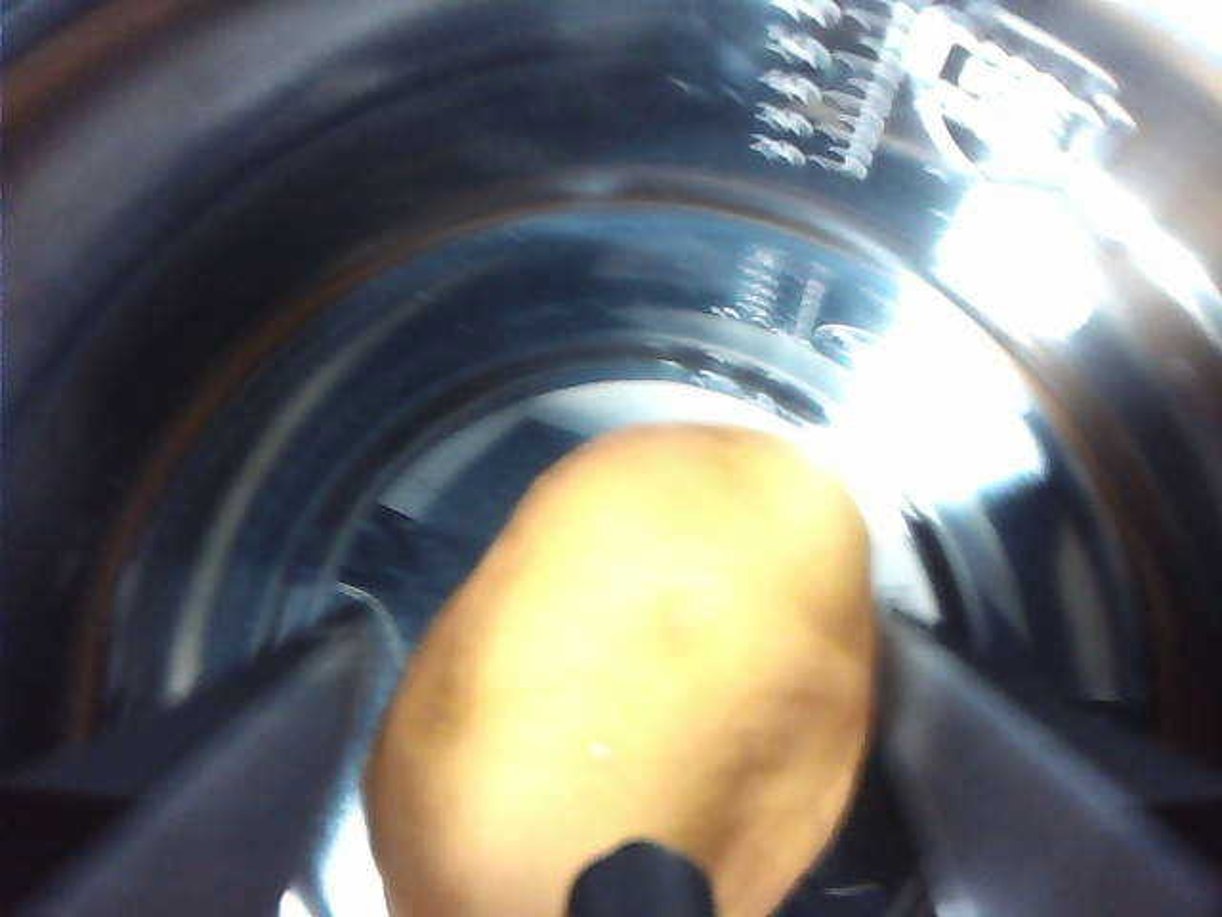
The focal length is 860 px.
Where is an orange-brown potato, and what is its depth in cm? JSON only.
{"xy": [646, 667], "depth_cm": 9.3}
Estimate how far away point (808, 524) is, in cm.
10.5
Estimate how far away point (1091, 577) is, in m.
0.136
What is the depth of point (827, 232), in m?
0.137
